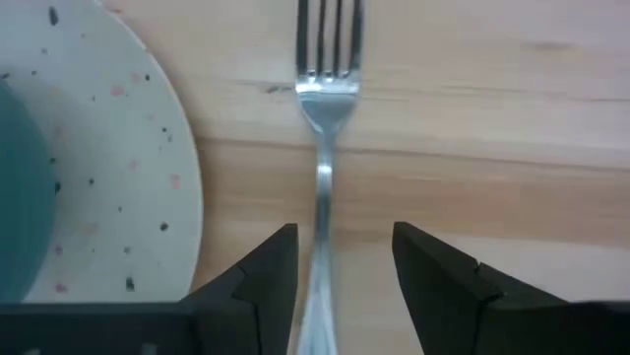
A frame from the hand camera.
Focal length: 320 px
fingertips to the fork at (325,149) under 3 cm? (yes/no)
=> No.
